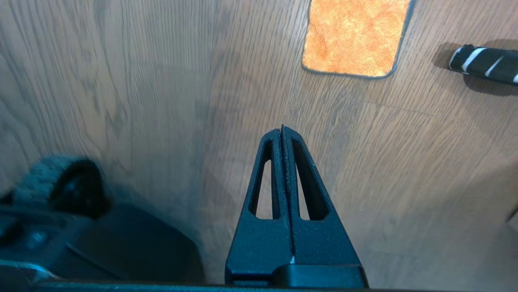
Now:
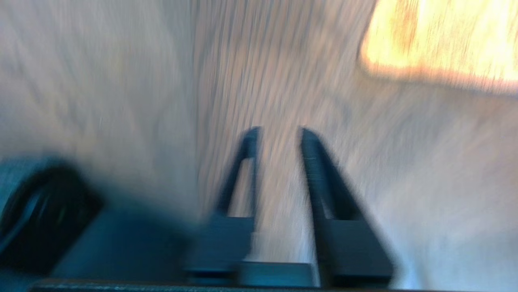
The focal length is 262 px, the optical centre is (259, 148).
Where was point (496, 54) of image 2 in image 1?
[366, 61]
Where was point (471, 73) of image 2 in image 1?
[359, 72]
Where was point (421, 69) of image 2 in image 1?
[334, 71]
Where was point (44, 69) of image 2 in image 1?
[109, 85]
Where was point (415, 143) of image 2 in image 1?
[345, 123]
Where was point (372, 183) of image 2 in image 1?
[326, 161]
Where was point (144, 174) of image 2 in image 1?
[157, 173]
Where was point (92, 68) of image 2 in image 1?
[143, 82]
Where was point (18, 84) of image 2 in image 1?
[86, 97]
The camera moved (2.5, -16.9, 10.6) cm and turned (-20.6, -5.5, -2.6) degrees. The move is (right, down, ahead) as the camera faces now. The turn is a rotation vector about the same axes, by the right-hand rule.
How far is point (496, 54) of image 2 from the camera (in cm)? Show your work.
Match in image 1: (366, 61)
Lens distortion: small
Corrected for the turn = (366, 61) rotated by (20.6, 5.5, 2.6) degrees = (433, -65)
Shift in y = -65 - 54 = -119 px
Pixels from centre = -65 - 148 = -213 px
Depth = (focal length * move down - pixels from centre * move ahead) / shift = (262 * (-16.9) - (-213) * 10.6) / (-119) = (-4427.8 - (-2257.8)) / (-119) = -2170 / (-119) = 18.2 cm
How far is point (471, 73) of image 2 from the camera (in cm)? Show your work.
Match in image 1: (359, 72)
Lens distortion: small
Corrected for the turn = (359, 72) rotated by (20.6, 5.5, 2.6) degrees = (420, -48)
Shift in y = -48 - 73 = -121 px
Pixels from centre = -48 - 148 = -196 px
Depth = (focal length * move down - pixels from centre * move ahead) / shift = (262 * (-16.9) - (-196) * 10.6) / (-121) = (-4427.8 - (-2077.6)) / (-121) = -2350.2 / (-121) = 19.4 cm
